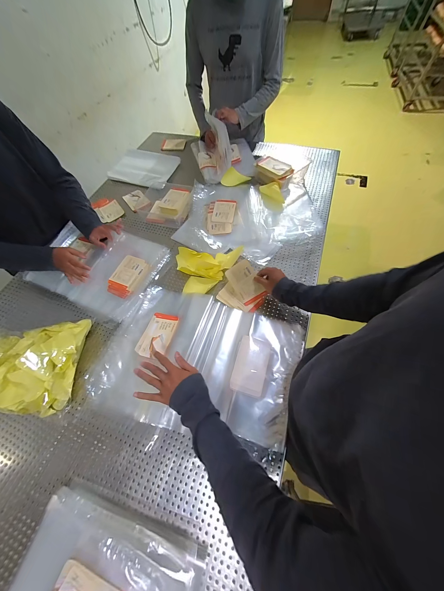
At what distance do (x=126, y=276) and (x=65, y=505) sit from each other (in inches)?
22.91

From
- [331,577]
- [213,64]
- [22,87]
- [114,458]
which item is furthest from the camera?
[22,87]

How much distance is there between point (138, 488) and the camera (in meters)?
0.44

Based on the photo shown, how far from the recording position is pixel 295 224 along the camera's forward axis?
0.74 m

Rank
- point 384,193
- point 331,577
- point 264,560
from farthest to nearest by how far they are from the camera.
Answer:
point 384,193, point 264,560, point 331,577

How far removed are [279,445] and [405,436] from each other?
313 mm

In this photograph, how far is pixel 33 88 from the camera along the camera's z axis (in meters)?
1.10

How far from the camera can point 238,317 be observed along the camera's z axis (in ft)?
1.98

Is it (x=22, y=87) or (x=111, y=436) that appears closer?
(x=111, y=436)

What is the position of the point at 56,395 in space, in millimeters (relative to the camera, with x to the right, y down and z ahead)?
(-423, 257, 504)

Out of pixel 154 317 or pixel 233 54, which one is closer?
pixel 154 317

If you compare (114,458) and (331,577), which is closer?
(331,577)

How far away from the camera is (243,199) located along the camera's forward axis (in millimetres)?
825

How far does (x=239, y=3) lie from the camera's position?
69.3cm

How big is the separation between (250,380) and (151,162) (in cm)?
111.2

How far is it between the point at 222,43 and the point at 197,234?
32.41 inches

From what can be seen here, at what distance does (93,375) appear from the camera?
54.4cm

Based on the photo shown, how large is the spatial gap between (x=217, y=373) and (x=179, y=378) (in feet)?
0.48

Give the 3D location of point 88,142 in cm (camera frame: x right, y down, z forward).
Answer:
(-96.4, -111.0, 142.3)

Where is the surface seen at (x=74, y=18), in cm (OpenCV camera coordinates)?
(-84.0, -158.2, 112.2)

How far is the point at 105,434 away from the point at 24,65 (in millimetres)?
1810

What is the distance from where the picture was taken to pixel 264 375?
20.28 inches

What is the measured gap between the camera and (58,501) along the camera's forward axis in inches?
16.03
